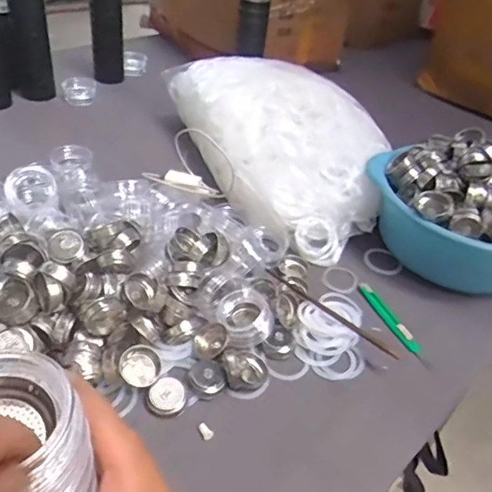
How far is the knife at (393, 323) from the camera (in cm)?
67.0
